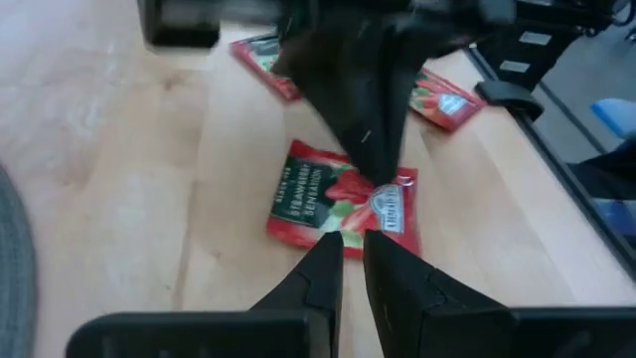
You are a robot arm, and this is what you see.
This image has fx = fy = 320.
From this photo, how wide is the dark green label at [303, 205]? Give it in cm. 2.9 cm.
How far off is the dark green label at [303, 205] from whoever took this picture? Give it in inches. 6.4 in.
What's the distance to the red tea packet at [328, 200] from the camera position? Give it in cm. 16.6 cm.
